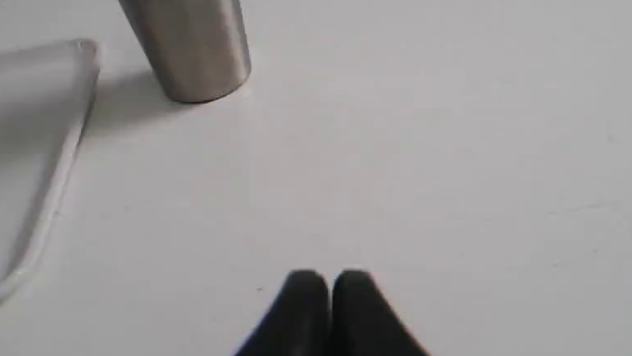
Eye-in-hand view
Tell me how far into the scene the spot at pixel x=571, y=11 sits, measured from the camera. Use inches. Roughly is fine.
18 inches
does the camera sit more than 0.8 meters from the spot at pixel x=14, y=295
Nope
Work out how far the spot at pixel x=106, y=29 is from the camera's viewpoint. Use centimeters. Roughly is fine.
57 centimeters
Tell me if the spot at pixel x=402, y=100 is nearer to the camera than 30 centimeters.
Nope
